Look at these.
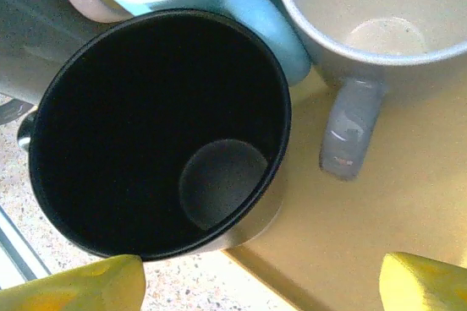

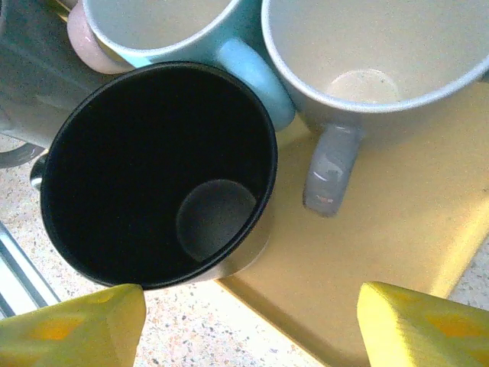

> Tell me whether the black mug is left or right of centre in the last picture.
left
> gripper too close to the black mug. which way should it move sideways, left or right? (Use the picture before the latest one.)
right
